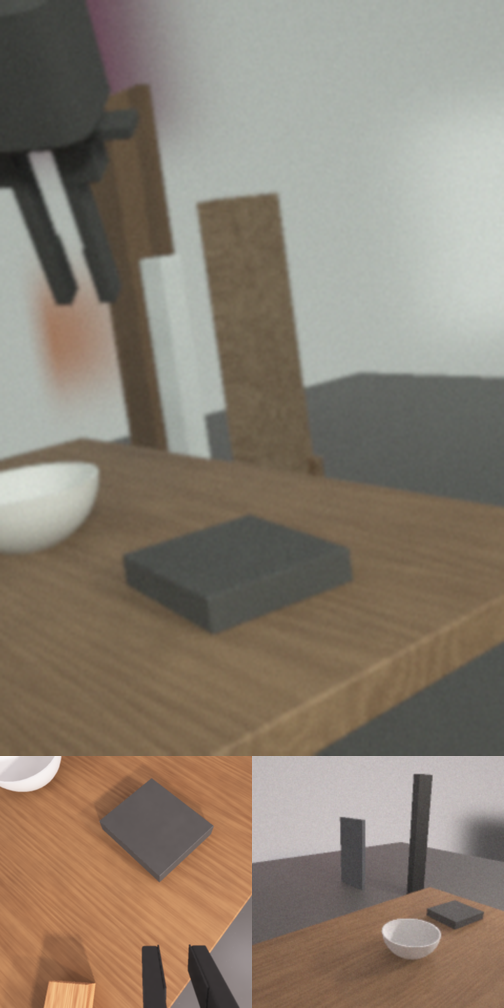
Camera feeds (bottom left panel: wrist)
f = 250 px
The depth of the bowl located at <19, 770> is 48.2 centimetres.
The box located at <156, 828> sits 37.9 centimetres from the camera.
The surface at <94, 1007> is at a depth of 32.7 centimetres.
